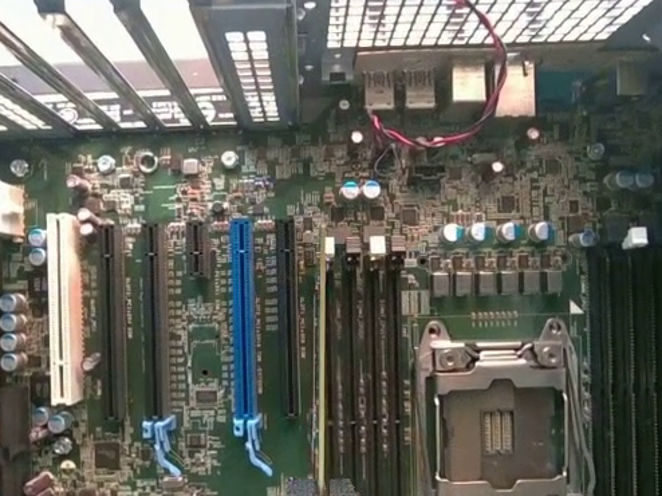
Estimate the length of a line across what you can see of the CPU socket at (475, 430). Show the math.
Physical size ≈ 7.8 cm
Edges: (414, 431), (580, 429)
Size in the image = √((580 - 414)² + (431 - 429)²) = 166 px
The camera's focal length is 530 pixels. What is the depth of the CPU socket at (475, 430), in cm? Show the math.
Depth = focal length · physical size / size in the image = 530 · 7.8 / 166 = 24.9 cm
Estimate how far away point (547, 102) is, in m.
0.245
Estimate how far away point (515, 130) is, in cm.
24.5
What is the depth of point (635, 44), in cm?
21.1
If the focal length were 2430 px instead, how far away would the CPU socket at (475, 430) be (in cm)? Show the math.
Depth = focal length · physical size / size in the image = 2430 · 7.8 / 166 = 114.2 cm
